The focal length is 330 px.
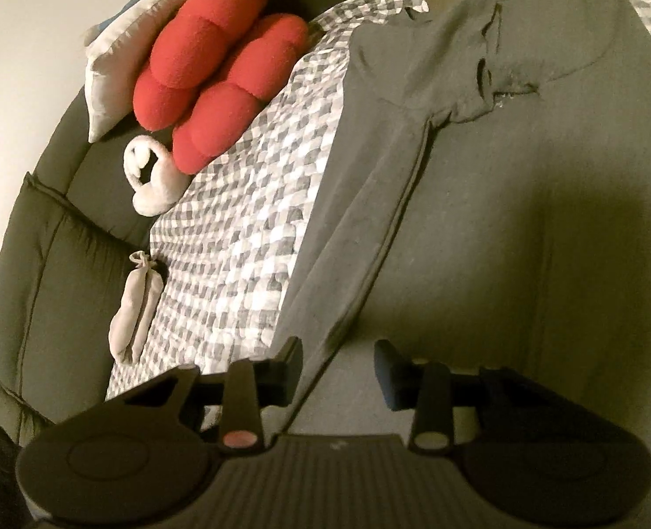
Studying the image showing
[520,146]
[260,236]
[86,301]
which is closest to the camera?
[520,146]

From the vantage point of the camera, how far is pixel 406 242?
18.8cm

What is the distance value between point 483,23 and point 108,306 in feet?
2.595

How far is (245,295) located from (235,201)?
17.9cm

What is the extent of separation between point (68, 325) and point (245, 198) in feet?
1.814

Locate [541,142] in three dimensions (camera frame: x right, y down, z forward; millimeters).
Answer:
(121, -69, 145)

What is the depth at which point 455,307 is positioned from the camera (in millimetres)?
154

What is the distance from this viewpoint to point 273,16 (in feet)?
1.476

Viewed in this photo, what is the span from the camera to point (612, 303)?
97mm

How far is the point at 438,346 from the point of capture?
0.153 metres

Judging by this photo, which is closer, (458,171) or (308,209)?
(458,171)

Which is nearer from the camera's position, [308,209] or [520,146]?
[520,146]

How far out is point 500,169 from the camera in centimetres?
16.2

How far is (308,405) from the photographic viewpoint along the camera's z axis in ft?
0.639

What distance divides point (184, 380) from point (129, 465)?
0.112ft

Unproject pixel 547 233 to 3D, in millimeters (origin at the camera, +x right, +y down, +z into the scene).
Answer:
(106, -15, 130)

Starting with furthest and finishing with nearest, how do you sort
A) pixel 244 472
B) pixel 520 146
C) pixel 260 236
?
pixel 260 236 → pixel 520 146 → pixel 244 472

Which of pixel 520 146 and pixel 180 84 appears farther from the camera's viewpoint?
pixel 180 84

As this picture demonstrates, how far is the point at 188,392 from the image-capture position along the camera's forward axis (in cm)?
7.3

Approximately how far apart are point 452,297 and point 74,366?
0.760 metres

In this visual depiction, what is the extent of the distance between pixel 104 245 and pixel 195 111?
15.66 inches

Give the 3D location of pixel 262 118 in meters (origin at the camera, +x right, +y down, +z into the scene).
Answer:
(-0.095, -0.218, 0.449)

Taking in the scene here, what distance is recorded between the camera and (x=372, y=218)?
8.32 inches
